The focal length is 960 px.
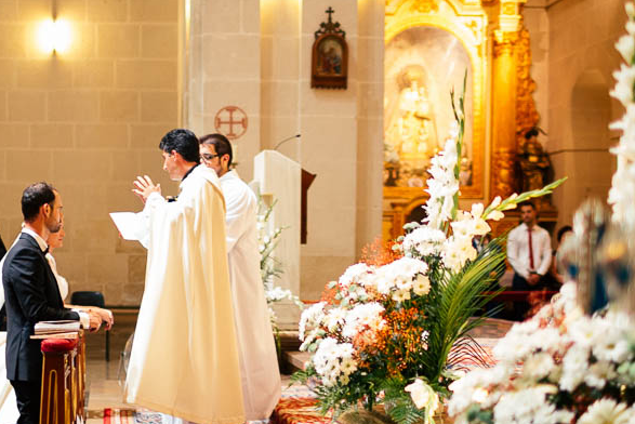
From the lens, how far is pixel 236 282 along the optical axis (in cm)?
579

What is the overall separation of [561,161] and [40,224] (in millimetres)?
9000

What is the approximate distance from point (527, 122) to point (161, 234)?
844 centimetres

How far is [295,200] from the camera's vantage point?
779 centimetres

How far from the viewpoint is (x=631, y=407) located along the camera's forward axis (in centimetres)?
192

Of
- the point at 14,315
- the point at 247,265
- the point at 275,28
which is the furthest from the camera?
the point at 275,28

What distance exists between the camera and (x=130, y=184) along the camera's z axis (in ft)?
39.5

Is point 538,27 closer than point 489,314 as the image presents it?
No

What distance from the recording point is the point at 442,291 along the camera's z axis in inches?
138

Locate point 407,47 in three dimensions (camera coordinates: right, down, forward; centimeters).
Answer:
(117, -217, 1275)

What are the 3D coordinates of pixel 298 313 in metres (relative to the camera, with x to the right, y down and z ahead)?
(-0.16, 0.80, 7.60)

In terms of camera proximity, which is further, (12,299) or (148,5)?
(148,5)

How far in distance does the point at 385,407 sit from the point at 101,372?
5.48 meters

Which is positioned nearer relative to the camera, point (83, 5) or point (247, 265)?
point (247, 265)

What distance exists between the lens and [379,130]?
8.85m

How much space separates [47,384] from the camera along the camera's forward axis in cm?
416

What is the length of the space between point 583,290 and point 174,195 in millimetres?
10637

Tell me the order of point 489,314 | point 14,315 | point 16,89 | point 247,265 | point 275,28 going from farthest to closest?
1. point 16,89
2. point 275,28
3. point 247,265
4. point 14,315
5. point 489,314

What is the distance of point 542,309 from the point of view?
89.0 inches

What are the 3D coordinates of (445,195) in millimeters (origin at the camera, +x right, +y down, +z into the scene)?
(464, -61, 3566)

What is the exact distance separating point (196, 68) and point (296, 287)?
2.24 meters

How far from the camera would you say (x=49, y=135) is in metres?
11.9

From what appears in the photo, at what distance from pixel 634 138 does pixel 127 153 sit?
10.9 meters
